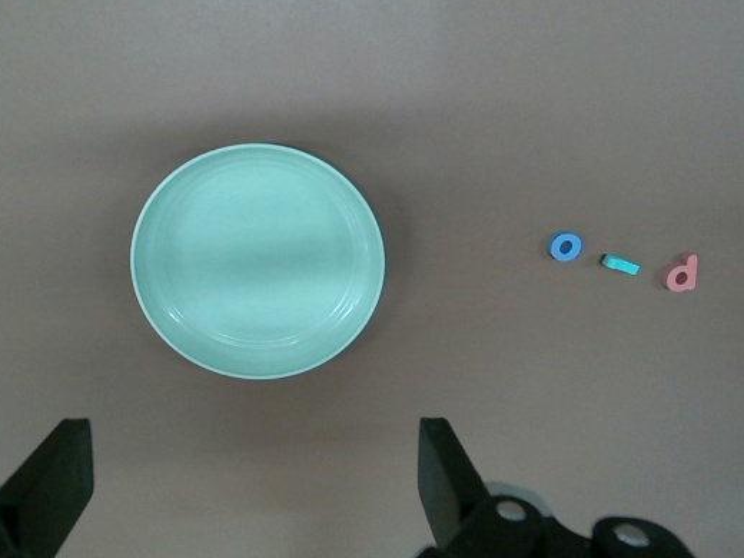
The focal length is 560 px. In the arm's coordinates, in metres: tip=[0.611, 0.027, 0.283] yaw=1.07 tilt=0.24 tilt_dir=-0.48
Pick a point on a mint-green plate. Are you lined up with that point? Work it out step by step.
Mint-green plate: pixel (256, 243)
Where the gripper would land: (275, 181)
Offset right in the image ~ -0.017 m
Offset up in the image ~ -0.052 m
Image right, in the arm's axes = (cos(yaw), sin(yaw)) = (cos(1.07), sin(1.07)) = (0.480, 0.877)
Image up, in the arm's axes = (-sin(yaw), cos(yaw)) = (-0.877, 0.480)
Move = offset right * image right + offset up * image up = -0.017 * (0.480, 0.877) + (-0.052) * (-0.877, 0.480) = (0.037, -0.040) m
New position = tip + move = (0.611, 0.027) + (0.037, -0.040) = (0.648, -0.013) m
Length of the move = sqrt(0.037**2 + (-0.040)**2) = 0.054 m
Lined up (within 0.02 m)? 0.054 >= 0.02, so no
